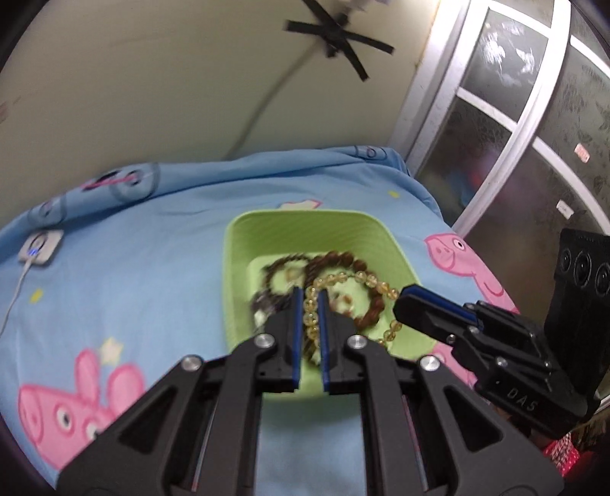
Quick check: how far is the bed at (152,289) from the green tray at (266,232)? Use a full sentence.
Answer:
The bed at (152,289) and the green tray at (266,232) are 13.5 cm apart.
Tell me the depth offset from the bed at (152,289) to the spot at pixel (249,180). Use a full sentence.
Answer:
Along the optical axis, the spot at pixel (249,180) is offset behind the bed at (152,289) by 12.7 cm.
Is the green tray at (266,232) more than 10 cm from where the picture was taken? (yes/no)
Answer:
yes
